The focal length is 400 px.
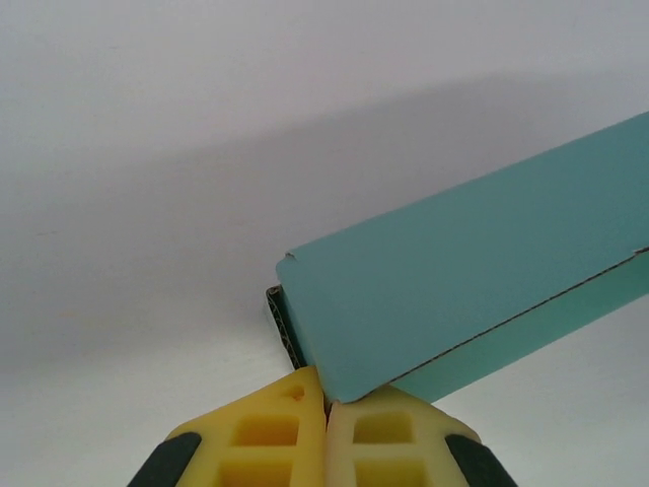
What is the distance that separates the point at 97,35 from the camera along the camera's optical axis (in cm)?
19.4

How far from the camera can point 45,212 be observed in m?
0.180

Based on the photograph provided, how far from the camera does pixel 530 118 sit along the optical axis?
23.2 centimetres

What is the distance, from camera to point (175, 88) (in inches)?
7.79

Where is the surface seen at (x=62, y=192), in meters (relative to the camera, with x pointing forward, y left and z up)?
(0.182, 0.120, 0.024)

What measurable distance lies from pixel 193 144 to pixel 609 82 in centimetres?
25.4

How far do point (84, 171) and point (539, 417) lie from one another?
261 millimetres

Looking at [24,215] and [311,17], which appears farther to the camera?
[311,17]

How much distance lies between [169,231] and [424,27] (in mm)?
181

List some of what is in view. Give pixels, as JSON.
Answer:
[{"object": "paper box", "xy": [455, 275]}]

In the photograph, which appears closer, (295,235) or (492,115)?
(295,235)

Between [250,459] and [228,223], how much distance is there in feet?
0.477

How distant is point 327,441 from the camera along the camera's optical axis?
0.204 ft

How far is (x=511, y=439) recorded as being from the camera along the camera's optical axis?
205 mm

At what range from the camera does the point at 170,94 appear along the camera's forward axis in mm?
197

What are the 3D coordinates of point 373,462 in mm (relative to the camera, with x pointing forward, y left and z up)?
(58, -8, -32)

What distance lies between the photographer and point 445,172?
218mm

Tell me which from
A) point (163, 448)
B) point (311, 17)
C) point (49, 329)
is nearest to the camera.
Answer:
point (163, 448)
